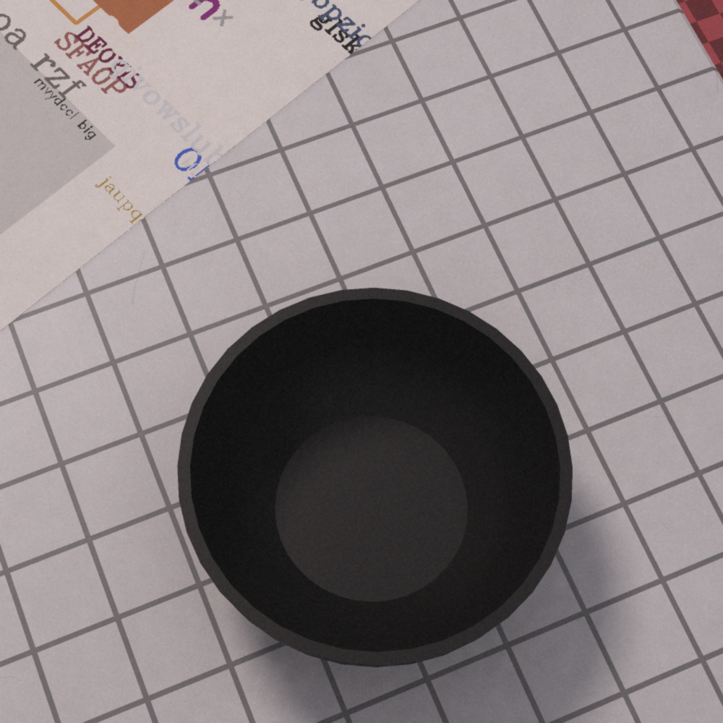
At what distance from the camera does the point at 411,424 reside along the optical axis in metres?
0.398

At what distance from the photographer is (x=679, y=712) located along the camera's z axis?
37.5 cm

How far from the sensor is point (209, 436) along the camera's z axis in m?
0.372

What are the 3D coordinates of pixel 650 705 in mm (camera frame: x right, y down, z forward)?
(72, 85, 376)

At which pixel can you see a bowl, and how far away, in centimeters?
(374, 476), 39.2 centimeters

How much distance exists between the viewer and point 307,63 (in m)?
0.444

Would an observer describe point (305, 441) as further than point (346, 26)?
No

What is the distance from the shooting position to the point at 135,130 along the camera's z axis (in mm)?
434

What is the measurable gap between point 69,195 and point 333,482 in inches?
4.45

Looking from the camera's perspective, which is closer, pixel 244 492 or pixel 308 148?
pixel 244 492

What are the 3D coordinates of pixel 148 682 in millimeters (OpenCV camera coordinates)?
(-53, 79, 375)

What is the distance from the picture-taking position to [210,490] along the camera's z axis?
1.221ft

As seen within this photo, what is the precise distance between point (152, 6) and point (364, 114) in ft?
0.237

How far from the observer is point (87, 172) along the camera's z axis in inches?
16.86

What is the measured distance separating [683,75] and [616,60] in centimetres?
2.0

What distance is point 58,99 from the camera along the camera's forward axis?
43.7 centimetres

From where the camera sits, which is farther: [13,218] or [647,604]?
[13,218]

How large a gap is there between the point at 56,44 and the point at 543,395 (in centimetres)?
18.4
